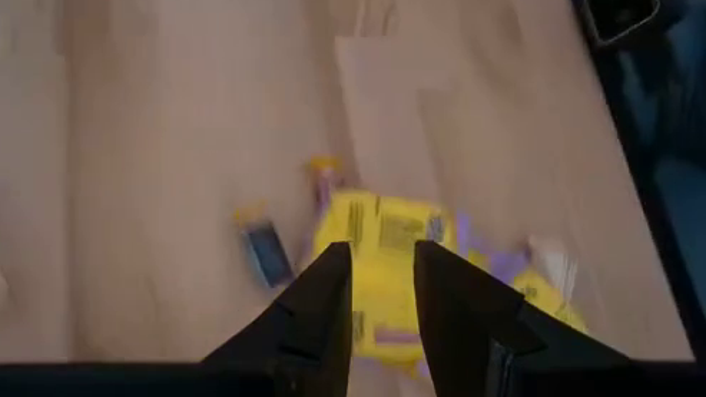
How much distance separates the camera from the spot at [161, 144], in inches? ~8.5 in
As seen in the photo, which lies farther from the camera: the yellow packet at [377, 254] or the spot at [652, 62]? The spot at [652, 62]
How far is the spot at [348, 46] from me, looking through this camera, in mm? ~266 mm
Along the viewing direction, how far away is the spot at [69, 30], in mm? ~214 mm
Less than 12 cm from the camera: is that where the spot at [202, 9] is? No
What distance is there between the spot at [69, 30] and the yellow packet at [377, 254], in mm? ~182 mm
